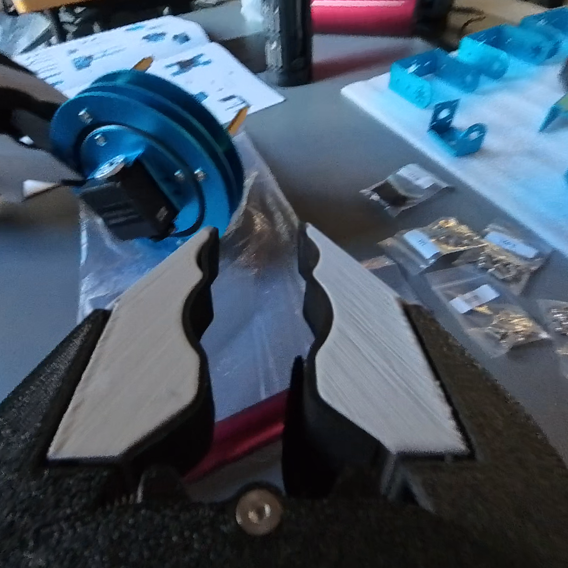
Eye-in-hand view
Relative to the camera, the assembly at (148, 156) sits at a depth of 216 millimetres.
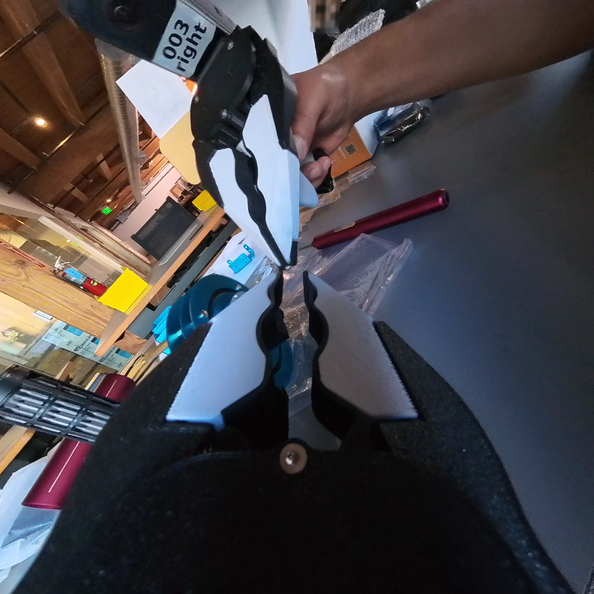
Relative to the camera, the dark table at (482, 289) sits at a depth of 172 millimetres.
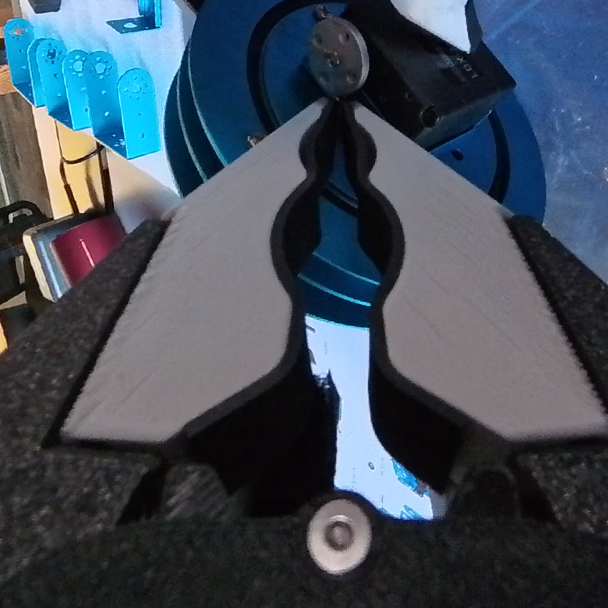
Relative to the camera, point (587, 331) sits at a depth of 76 millimetres.
